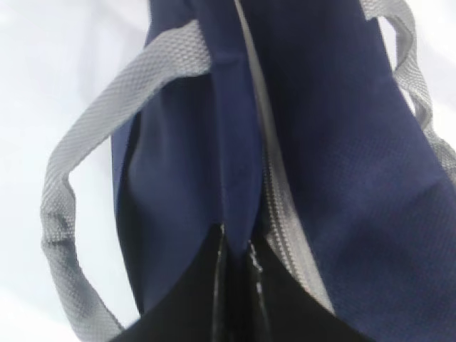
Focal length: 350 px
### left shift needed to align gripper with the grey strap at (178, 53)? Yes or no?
Yes.

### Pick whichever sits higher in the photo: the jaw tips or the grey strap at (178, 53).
The grey strap at (178, 53) is higher in the photo.

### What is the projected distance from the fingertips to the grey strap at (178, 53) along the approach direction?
The grey strap at (178, 53) is 0.037 meters ahead.

